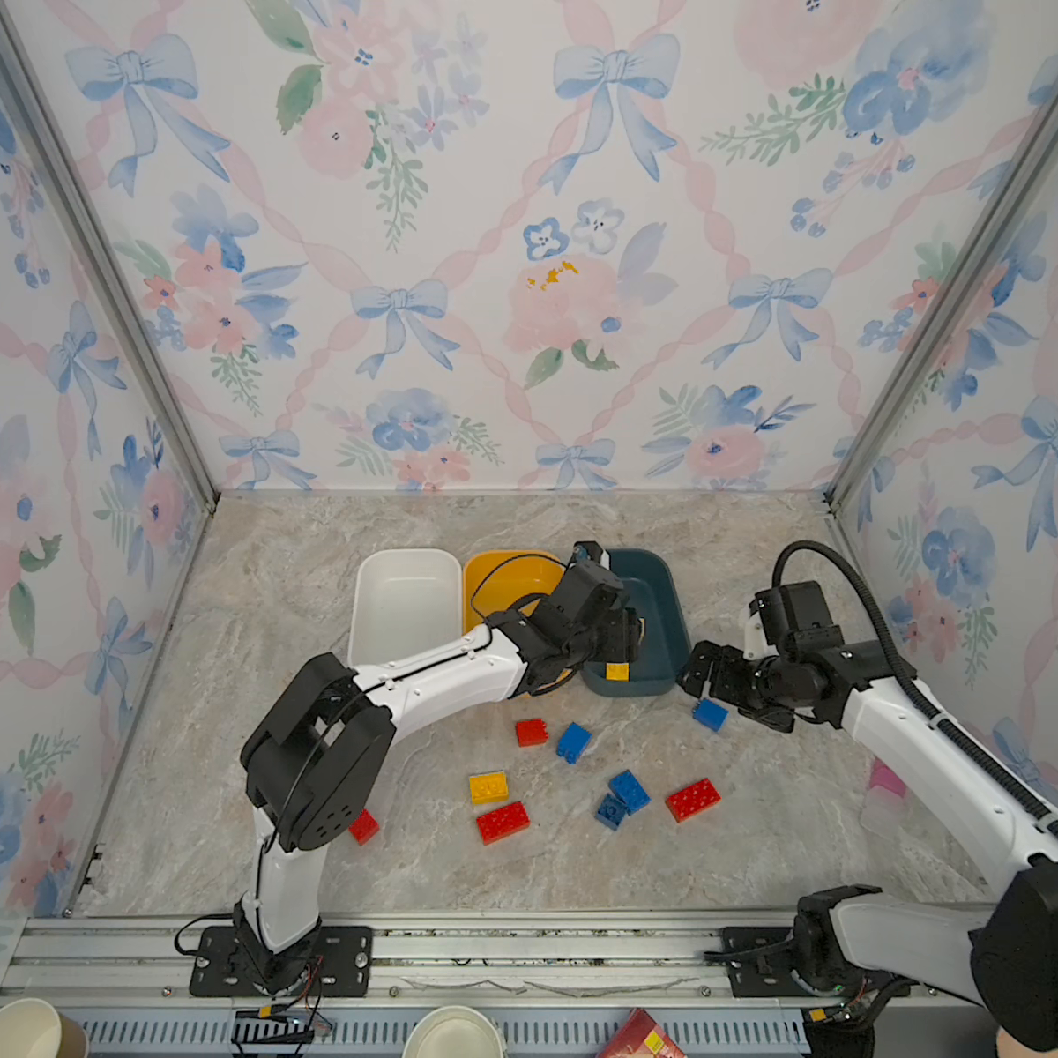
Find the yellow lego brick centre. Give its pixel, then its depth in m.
(488, 788), 0.882 m
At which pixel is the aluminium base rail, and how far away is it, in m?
(551, 985), 0.742 m
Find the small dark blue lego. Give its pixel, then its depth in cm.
(612, 812), 85.2 cm
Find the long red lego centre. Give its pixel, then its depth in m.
(495, 827), 0.838 m
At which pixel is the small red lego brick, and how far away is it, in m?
(530, 733), 0.937 m
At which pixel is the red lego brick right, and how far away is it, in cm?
(703, 796), 86.2 cm
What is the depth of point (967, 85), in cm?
76.8
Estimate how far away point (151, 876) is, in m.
0.820
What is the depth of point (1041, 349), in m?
0.827
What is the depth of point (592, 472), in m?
1.240
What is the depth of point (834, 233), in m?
0.901
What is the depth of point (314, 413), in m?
1.127
